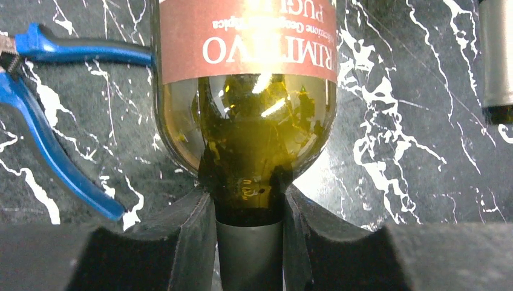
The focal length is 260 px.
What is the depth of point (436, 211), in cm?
23.1
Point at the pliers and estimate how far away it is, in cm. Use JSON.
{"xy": [36, 45], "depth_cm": 15.2}
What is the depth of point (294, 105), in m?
0.09
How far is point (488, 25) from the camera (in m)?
0.14
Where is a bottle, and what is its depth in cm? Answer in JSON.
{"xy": [244, 78], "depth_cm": 7.9}
